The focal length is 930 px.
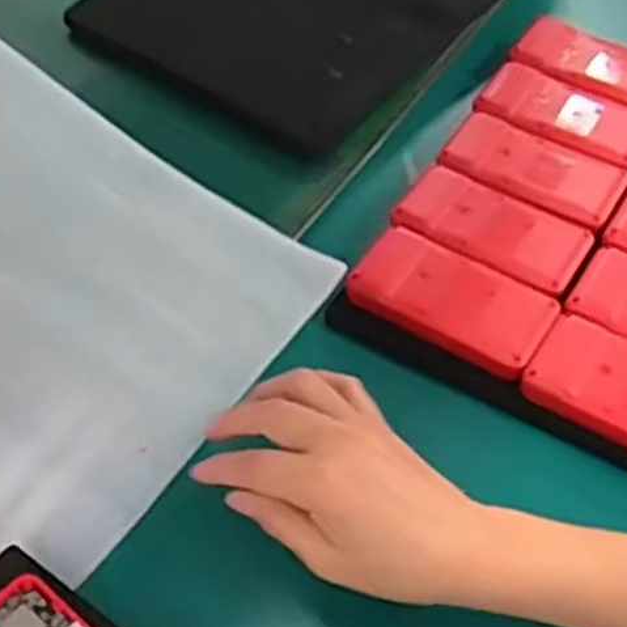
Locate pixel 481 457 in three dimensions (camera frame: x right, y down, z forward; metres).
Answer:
(0.100, 0.086, 0.550)

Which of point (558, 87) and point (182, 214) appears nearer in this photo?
point (182, 214)

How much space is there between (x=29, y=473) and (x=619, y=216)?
15.53 inches

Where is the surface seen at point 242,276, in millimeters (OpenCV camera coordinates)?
(-42, -21, 558)

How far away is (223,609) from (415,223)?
272 mm

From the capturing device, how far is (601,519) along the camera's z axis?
1.739 ft

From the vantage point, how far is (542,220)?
61.1cm

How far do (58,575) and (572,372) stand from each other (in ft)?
0.99

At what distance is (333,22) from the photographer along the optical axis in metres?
0.70

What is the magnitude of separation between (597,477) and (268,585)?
20.1 centimetres

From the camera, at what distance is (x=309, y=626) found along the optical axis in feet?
1.51

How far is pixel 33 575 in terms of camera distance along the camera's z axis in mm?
443

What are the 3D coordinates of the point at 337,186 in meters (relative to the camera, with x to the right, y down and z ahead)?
(0.016, -0.085, 0.640)

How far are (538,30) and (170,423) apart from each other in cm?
44.3

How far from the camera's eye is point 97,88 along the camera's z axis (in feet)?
2.20

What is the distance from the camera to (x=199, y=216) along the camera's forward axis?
0.58 metres

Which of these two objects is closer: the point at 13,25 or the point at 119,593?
the point at 119,593

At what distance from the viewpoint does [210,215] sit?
581mm

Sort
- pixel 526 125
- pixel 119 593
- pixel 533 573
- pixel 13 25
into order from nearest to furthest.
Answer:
pixel 533 573, pixel 119 593, pixel 526 125, pixel 13 25

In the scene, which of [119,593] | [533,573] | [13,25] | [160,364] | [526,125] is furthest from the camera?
[13,25]

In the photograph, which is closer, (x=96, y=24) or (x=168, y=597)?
(x=168, y=597)

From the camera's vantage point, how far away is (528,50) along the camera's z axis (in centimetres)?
73.1

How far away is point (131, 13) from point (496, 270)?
344mm
